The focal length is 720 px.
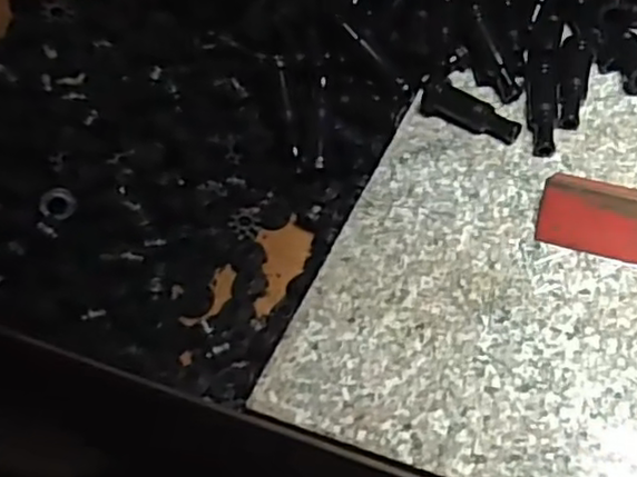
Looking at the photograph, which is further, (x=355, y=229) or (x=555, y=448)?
(x=355, y=229)

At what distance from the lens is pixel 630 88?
0.435 metres

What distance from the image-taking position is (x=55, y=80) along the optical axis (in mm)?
492

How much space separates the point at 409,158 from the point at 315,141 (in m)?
0.061

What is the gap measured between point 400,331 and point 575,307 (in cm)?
9.4

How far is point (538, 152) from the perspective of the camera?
0.427 metres

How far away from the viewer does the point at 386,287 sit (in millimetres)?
406

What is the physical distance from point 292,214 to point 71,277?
0.127 meters

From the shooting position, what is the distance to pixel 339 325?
402 mm

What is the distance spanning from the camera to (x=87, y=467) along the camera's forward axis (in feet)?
3.742

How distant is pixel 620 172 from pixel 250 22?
25.7 centimetres

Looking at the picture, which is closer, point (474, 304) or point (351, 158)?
point (474, 304)

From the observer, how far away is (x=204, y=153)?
0.476 m

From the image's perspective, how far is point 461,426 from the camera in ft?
1.162

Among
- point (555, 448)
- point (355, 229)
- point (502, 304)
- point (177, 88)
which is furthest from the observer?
point (177, 88)

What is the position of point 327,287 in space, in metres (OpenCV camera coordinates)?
(0.008, 0.026, 0.417)

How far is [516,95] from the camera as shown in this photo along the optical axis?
0.455m

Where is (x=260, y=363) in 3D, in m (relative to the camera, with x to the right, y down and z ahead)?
(-0.027, 0.064, 0.408)

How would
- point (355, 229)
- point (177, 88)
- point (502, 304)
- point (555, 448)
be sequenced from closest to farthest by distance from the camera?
point (555, 448)
point (502, 304)
point (355, 229)
point (177, 88)

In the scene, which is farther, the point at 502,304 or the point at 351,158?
the point at 351,158

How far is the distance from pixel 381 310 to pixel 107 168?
0.625 feet

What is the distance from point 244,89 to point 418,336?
0.217 meters

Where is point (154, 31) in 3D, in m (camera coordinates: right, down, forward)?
(-0.103, -0.137, 0.503)
